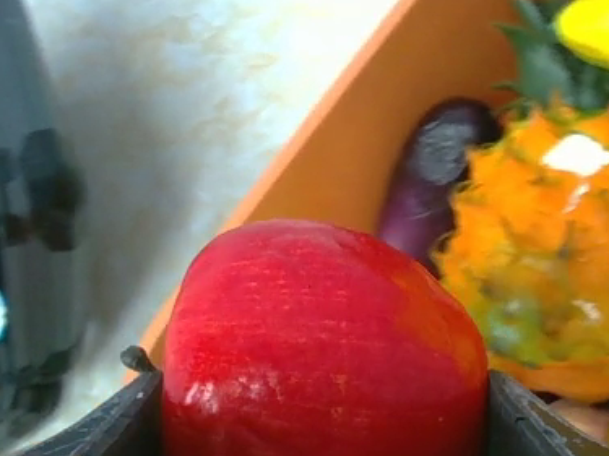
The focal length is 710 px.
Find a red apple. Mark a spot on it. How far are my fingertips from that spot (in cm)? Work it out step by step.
Where the fingertips would meet: pixel (329, 387), depth: about 14.9 cm
Red apple: pixel (309, 336), depth: about 12.0 cm
Ahead = object depth - fingertip depth = 12.0 - 14.9 = -2.9 cm
Right of the fingertips: about -0.3 cm
Down from the fingertips: about -1.3 cm
Straight-line distance = sqrt(ahead^2 + right^2 + down^2) = sqrt((-2.9)^2 + (-0.3)^2 + (-1.3)^2) = 3.2 cm
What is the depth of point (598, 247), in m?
0.219
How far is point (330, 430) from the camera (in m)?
0.117
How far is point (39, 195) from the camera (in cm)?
36.7
